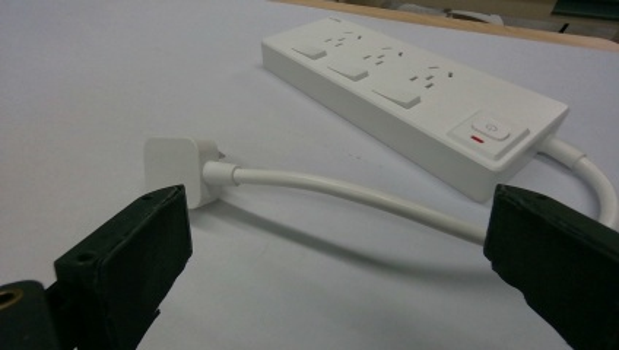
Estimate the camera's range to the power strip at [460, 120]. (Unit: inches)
About 7.1 inches.
